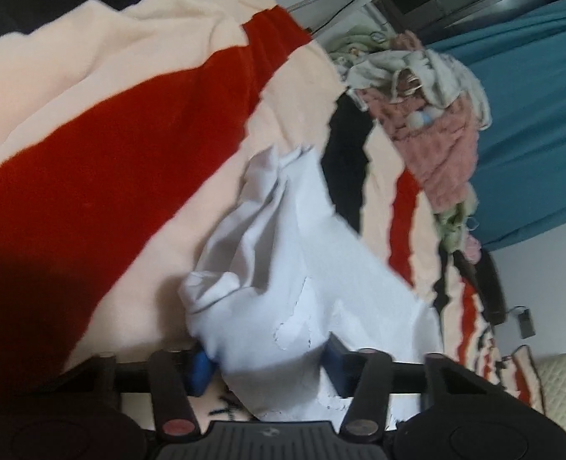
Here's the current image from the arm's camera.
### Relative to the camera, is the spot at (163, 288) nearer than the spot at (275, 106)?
Yes

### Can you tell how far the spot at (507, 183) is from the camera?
161.1 cm

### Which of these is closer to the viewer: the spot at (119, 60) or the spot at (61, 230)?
The spot at (61, 230)

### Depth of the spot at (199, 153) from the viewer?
21.3 cm

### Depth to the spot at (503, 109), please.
134.8 cm

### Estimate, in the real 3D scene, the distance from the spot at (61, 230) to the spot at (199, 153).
11.5 cm

